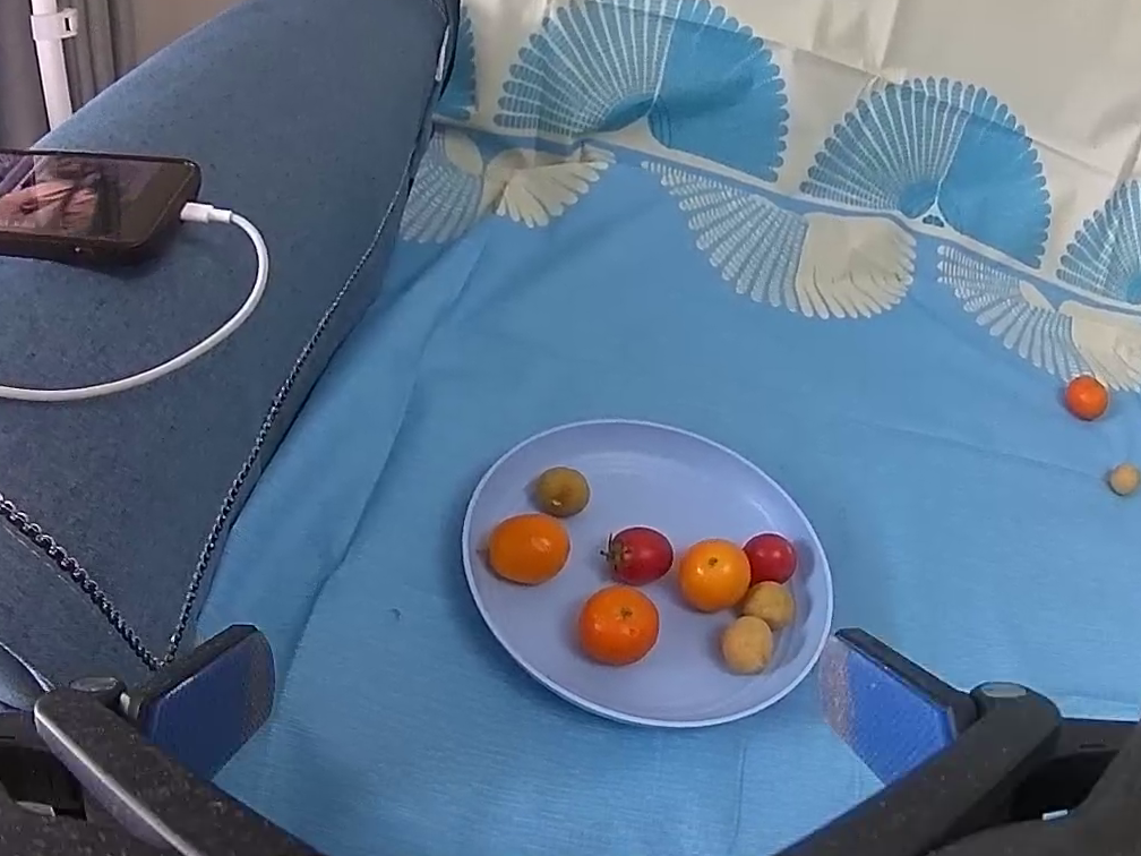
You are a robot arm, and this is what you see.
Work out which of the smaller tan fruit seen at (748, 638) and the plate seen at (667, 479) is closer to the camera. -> Going with the smaller tan fruit.
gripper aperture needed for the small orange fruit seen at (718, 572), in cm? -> Around 3.7 centimeters across.
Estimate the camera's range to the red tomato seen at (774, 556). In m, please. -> Depth: 0.429 meters.
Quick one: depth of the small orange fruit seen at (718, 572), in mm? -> The depth is 410 millimeters.
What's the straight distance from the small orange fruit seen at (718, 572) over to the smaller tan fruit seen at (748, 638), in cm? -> Just about 3.7 centimeters.
